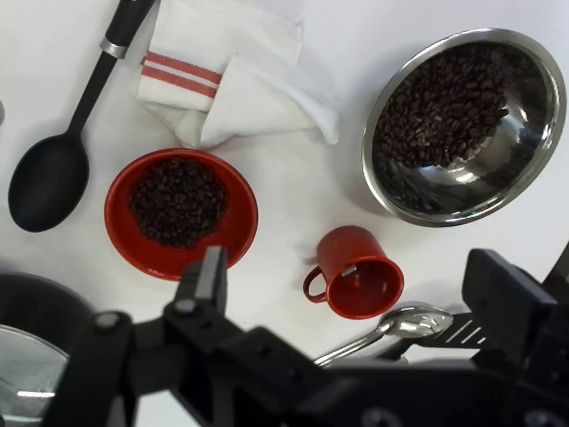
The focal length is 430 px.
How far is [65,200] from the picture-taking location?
1.524 ft

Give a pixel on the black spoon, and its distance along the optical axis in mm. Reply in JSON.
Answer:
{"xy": [93, 92], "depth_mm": 428}

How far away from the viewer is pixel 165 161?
471mm

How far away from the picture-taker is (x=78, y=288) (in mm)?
551

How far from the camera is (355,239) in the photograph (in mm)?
526

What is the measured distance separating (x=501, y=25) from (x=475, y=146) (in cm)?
12.8

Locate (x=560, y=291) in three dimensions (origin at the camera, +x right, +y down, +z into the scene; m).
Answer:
(0.736, 0.209, 1.208)

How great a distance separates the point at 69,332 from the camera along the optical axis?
19.15 inches

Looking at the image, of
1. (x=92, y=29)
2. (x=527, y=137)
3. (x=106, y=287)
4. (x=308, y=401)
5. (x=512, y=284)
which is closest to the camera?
(x=308, y=401)

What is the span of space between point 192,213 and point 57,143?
16.0 centimetres

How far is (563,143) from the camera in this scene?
0.539m

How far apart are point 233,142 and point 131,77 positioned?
0.126 meters

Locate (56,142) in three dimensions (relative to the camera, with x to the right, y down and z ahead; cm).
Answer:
(-23.9, -7.4, 44.4)

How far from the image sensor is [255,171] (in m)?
0.503

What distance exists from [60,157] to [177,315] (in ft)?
1.324

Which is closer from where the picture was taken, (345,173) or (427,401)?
(427,401)

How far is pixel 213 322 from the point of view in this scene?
10.8 cm

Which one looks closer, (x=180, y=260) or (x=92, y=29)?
(x=92, y=29)
